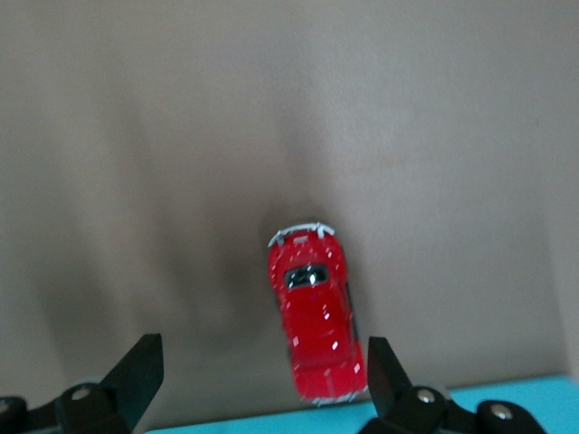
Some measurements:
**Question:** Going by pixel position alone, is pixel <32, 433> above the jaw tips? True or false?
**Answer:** False.

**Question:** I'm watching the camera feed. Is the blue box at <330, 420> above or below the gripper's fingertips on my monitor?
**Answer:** The blue box at <330, 420> appears below the gripper's fingertips in the picture.

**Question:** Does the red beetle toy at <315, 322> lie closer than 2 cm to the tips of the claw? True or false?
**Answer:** false

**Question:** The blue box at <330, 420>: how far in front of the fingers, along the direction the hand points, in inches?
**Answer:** It's 2.2 in.

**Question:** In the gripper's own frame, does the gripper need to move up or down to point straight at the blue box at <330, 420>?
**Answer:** Go down.

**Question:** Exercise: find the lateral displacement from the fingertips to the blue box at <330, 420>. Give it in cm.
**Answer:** It's 3.7 cm to the right.

